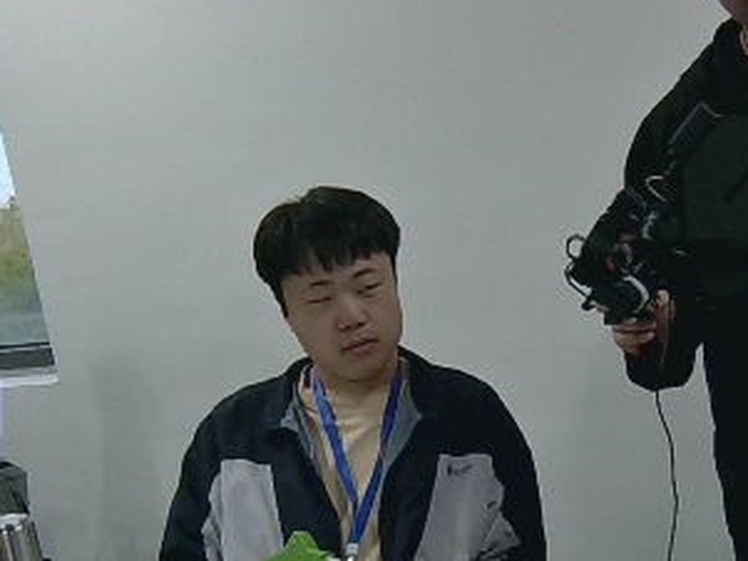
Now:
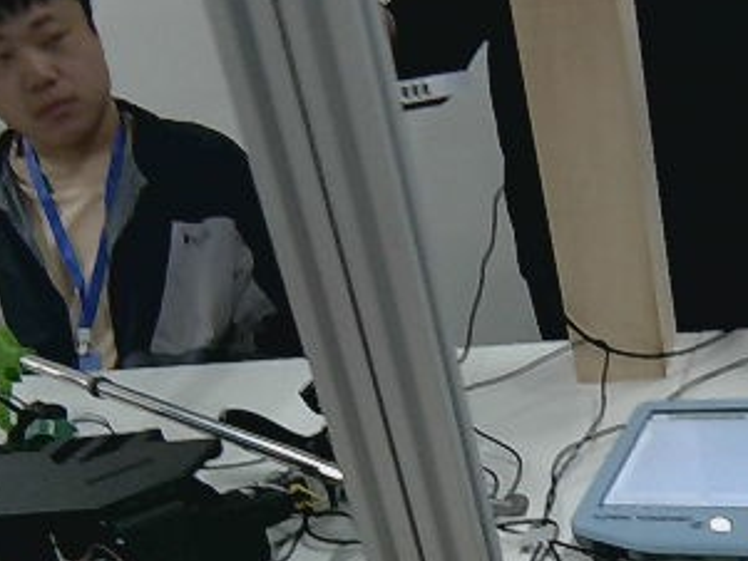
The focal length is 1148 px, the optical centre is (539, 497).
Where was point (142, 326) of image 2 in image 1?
[408, 545]
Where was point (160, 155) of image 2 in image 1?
[431, 395]
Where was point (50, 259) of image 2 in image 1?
[329, 478]
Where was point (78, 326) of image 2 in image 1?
[348, 540]
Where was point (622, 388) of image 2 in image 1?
out of view
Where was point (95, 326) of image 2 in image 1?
[363, 541]
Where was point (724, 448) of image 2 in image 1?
out of view
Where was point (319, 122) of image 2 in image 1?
out of view
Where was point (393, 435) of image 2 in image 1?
out of view
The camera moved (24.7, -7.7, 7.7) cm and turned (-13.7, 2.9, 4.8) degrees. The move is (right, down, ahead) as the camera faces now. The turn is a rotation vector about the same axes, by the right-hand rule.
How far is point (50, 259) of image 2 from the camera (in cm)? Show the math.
In image 1: (329, 478)
Lens distortion: small
Corrected for the turn = (329, 478) rotated by (13.7, -2.9, -4.8) degrees = (248, 217)
Disparity in x = 248 - 50 = 198 px
Pixels from centre = 248 - 539 = -291 px
Depth = (focal length · move right - pixels from centre · move ahead) / disparity = (1148 · 24.7 - (-291) · 7.7) / 198 = (28355.6 - (-2240.7)) / 198 = 30596.3 / 198 = 154.5 cm
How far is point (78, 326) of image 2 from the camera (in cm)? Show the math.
In image 1: (348, 540)
Lens distortion: small
Corrected for the turn = (348, 540) rotated by (13.7, -2.9, -4.8) degrees = (276, 281)
Disparity in x = 276 - 78 = 198 px
Pixels from centre = 276 - 539 = -263 px
Depth = (focal length · move right - pixels from centre · move ahead) / disparity = (1148 · 24.7 - (-263) · 7.7) / 198 = (28355.6 - (-2025.1)) / 198 = 30380.7 / 198 = 153.4 cm
